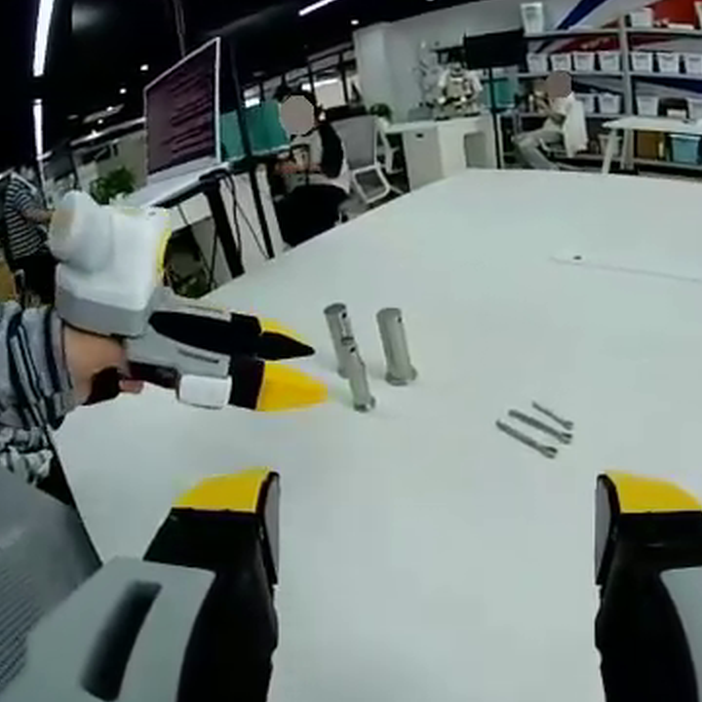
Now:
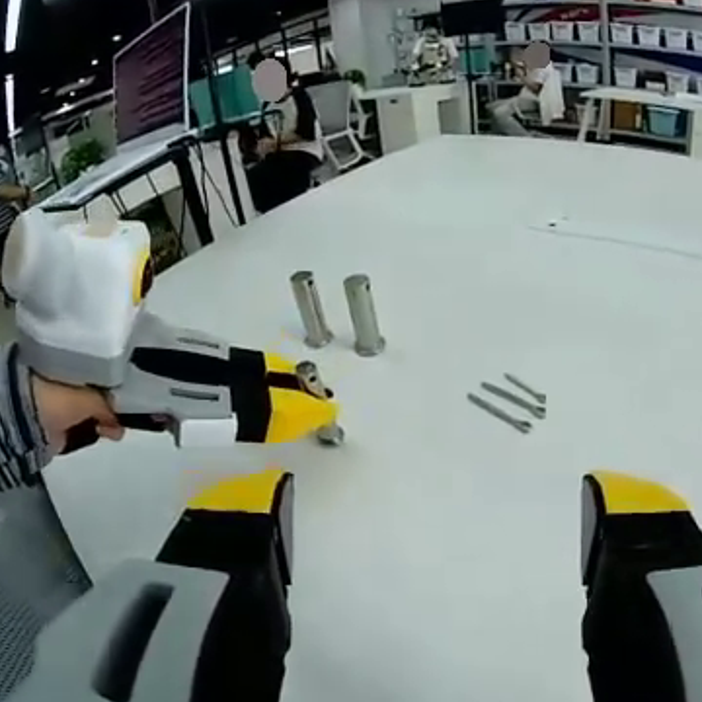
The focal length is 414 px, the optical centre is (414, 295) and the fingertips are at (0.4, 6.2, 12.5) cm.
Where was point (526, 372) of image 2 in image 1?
[553, 400]
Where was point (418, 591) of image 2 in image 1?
[434, 611]
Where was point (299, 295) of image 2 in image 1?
[333, 327]
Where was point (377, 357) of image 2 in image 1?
[408, 387]
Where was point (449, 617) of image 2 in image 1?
[464, 635]
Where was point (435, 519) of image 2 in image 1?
[459, 541]
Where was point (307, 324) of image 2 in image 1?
[339, 355]
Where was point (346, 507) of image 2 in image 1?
[366, 531]
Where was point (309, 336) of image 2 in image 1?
[341, 366]
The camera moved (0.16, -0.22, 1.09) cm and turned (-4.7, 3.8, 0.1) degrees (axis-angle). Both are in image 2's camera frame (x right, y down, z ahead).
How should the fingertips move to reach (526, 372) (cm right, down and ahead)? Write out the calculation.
In image 1: (553, 400)
Lens distortion: small
With the camera's turn undone = (553, 400) rotated by (4.7, -3.8, -0.1) degrees = (521, 363)
Parallax in y = 363 - 372 = -9 px, too small to triangulate
Estimated depth ≈ 29.3 cm
Right of the camera ≈ 8.2 cm
Down from the camera ≈ 5.7 cm
From the fingertips = (right, down, depth) - fingertips = (8.2, 5.7, 29.3) - (0.4, 6.2, 12.5) = (7.8, -0.5, 16.8) cm
Between the fingers? no
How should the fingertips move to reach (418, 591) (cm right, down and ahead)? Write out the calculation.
In image 1: (434, 611)
Lens distortion: too large to triangulate
Estimated depth ≈ 16.5 cm
Right of the camera ≈ 0.2 cm
Down from the camera ≈ 14.6 cm
From the fingertips = (right, down, depth) - fingertips = (0.2, 14.6, 16.5) - (0.4, 6.2, 12.5) = (-0.2, 8.4, 4.0) cm
Between the fingers? no
